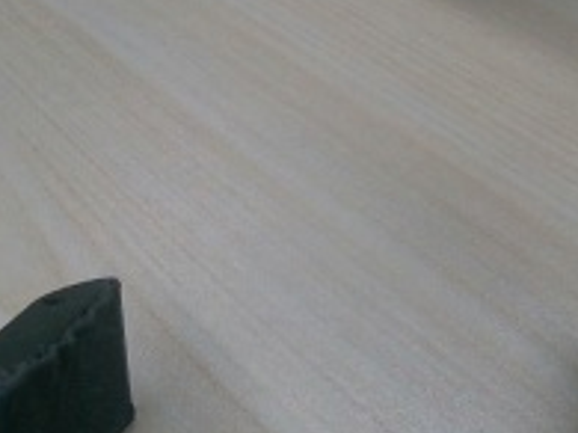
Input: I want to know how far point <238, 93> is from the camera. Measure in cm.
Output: 14.3 cm
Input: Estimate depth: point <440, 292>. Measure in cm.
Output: 11.2 cm
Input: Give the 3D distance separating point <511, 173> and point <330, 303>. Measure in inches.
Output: 1.8 in
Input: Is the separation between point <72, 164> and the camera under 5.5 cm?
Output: no
